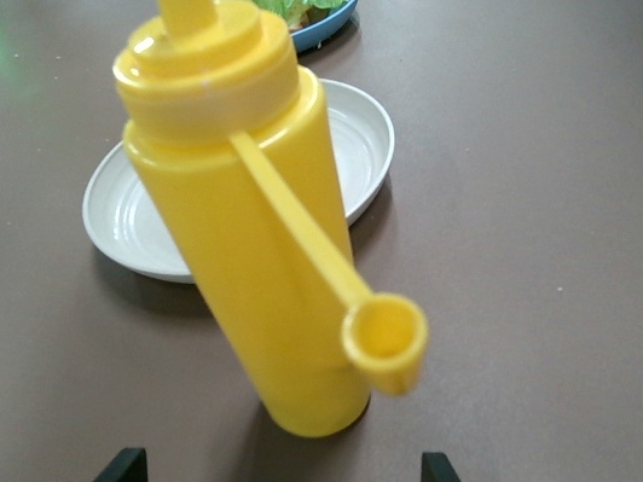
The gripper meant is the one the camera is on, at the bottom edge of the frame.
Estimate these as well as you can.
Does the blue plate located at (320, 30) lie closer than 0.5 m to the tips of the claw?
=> yes
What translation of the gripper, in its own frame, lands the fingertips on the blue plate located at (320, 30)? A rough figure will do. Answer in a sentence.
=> Shift 0.01 m right, 0.26 m up and 0.28 m forward.
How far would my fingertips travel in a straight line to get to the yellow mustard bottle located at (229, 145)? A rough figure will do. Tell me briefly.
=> About 0.12 m straight-line.
